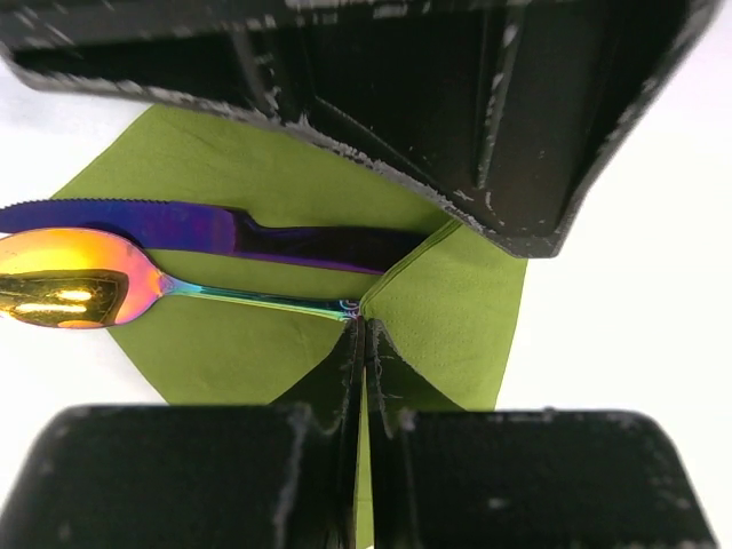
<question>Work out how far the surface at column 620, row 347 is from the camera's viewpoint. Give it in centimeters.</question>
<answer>17.0 centimeters</answer>
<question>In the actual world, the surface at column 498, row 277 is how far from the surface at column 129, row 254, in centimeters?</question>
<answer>14.3 centimeters</answer>
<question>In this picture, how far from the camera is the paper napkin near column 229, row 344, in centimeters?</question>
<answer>18.6 centimeters</answer>
